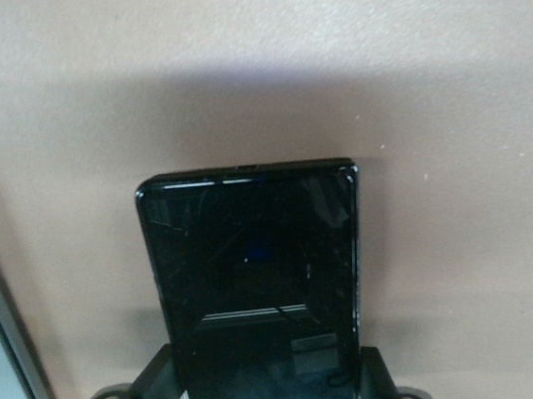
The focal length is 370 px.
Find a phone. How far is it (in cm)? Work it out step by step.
Location: (252, 245)
Endpoints: (162, 306), (358, 304)
Span in pixels = √((358 − 162)² + (306 − 304)²) = 196 px
True span ≈ 7.0 cm
Depth = focal length × true span ÷ span in pixels = 370 × 7.0 ÷ 196 = 13.2 cm
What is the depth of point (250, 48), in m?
0.11
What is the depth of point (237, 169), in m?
0.12
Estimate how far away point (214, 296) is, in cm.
12.7
